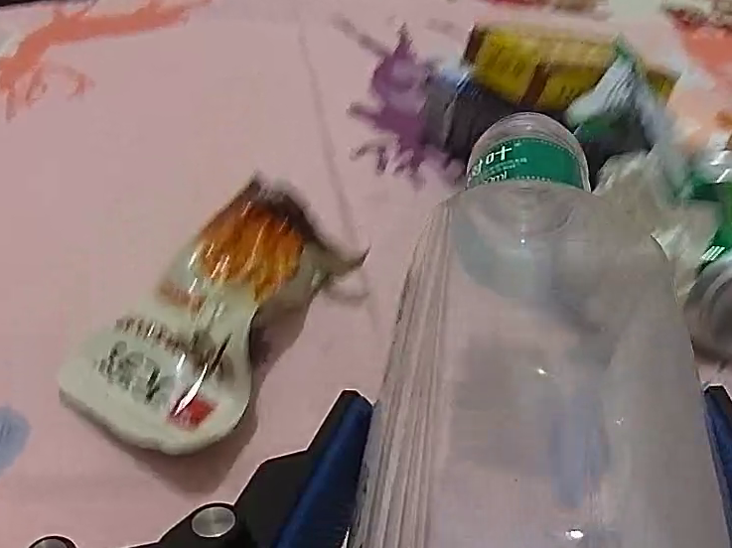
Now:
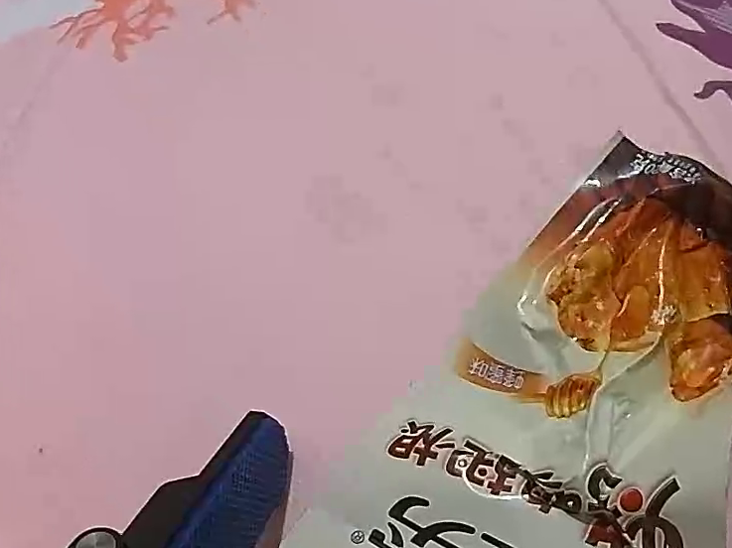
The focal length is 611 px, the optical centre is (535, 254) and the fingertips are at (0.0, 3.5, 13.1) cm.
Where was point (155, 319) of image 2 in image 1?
[17, 270]
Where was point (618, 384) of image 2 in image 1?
[218, 298]
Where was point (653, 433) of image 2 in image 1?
[234, 321]
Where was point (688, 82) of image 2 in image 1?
[349, 145]
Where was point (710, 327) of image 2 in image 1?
[284, 274]
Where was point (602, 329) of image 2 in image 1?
[221, 272]
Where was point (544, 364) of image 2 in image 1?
[193, 288]
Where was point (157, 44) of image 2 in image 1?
[34, 110]
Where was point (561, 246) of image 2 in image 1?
[213, 230]
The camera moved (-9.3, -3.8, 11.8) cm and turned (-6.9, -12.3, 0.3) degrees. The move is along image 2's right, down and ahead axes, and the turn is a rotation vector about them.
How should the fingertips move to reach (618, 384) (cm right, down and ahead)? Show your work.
In image 1: (218, 298)
Lens distortion: too large to triangulate
Depth ≈ 12.8 cm
Right of the camera = (x - centre x) × depth / focal length = (618 - 535) × 12.8 / 611 = 1.7 cm
Down from the camera = (y - centre y) × depth / focal length = (384 - 254) × 12.8 / 611 = 2.7 cm
From the fingertips = (right, down, depth) - fingertips = (1.7, 2.7, 12.8) - (0.0, 3.5, 13.1) = (1.7, -0.8, -0.3) cm
Between the fingers? yes
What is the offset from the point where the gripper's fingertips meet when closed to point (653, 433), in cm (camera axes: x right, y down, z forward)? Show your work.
In image 1: (234, 321)
Lens distortion: too large to triangulate
Depth ≈ 12.3 cm
Right of the camera ≈ 2.5 cm
Down from the camera ≈ 3.8 cm
From the fingertips = (right, down, depth) - fingertips = (2.5, 3.8, 12.3) - (0.0, 3.5, 13.1) = (2.5, 0.3, -0.8) cm
Between the fingers? maybe
